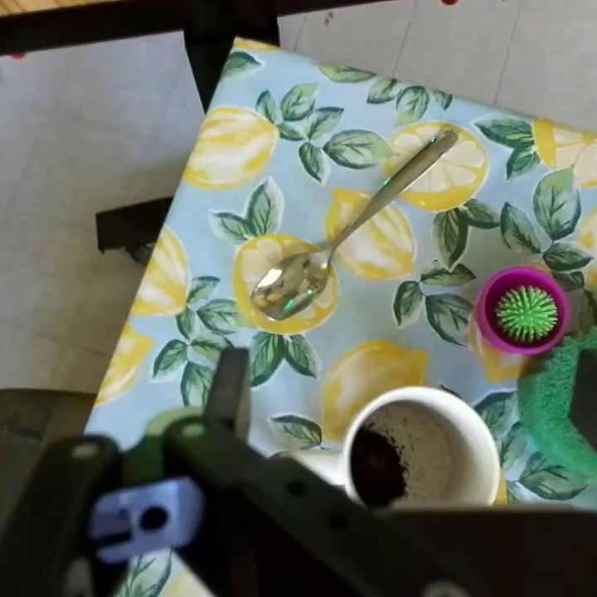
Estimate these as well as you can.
If the image is rotated 180 degrees, which side of the green sponge @ (543, 392) does the spoon @ (293, 283) end up on: left or right?
Answer: Right.
Filling the blank in 'the spoon @ (293, 283) is to the ___ of the green sponge @ (543, 392)', which word makes it true, left or right?
Answer: Left.
